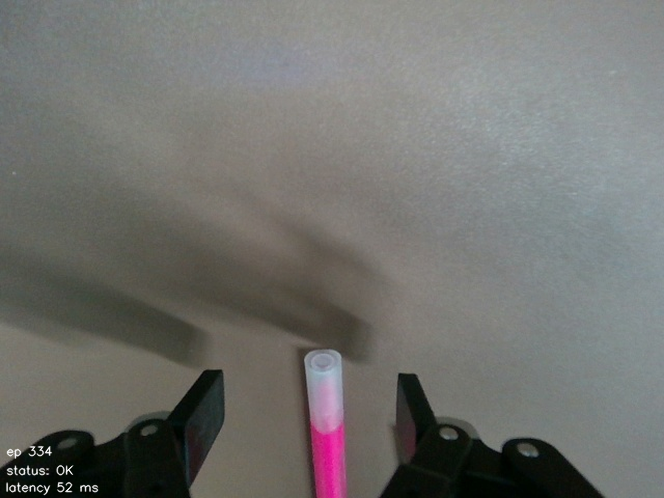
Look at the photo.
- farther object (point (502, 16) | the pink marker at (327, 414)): pink marker at (327, 414)
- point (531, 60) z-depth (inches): 4.8
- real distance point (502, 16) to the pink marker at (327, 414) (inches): 6.3
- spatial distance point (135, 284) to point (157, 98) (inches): 2.7
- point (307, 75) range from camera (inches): 4.7
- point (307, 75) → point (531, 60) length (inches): 2.7
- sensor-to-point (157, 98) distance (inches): 4.8
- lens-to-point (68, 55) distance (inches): 4.5
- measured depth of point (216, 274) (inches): 5.8
